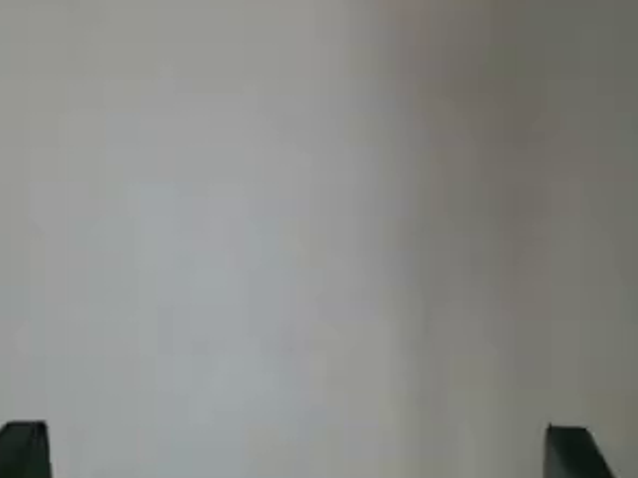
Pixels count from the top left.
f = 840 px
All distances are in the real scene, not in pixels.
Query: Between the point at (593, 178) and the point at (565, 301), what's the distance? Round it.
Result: The point at (593, 178) and the point at (565, 301) are 3in apart.
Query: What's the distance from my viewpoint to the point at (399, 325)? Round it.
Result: Measured from the camera, the point at (399, 325) is 22in away.
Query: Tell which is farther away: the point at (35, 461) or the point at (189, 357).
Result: Of the two, the point at (35, 461) and the point at (189, 357), the farther is the point at (189, 357).
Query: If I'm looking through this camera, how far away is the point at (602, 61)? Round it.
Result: The point at (602, 61) sits 21in from the camera.
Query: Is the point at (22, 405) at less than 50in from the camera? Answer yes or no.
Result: yes
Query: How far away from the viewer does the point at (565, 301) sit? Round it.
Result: The point at (565, 301) appears at a camera distance of 22in.
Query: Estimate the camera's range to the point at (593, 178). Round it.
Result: The estimated depth of the point at (593, 178) from the camera is 21in.
